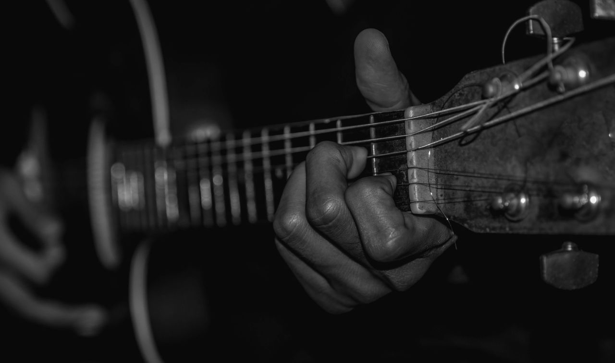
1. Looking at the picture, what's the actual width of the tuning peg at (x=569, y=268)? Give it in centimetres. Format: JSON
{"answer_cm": 2.1}
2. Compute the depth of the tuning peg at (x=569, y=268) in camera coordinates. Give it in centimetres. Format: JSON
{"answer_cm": 23.0}
